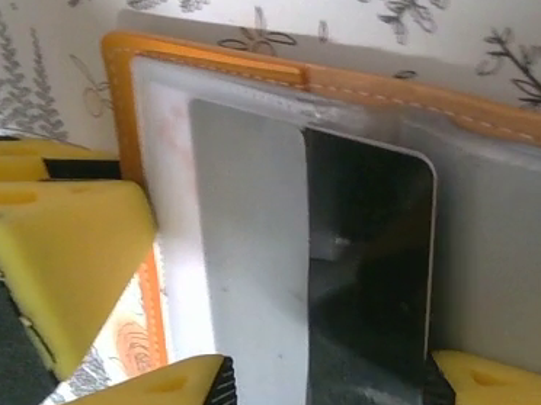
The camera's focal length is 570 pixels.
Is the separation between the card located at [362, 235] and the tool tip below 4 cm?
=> Yes.
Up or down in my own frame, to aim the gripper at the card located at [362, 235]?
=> Up.
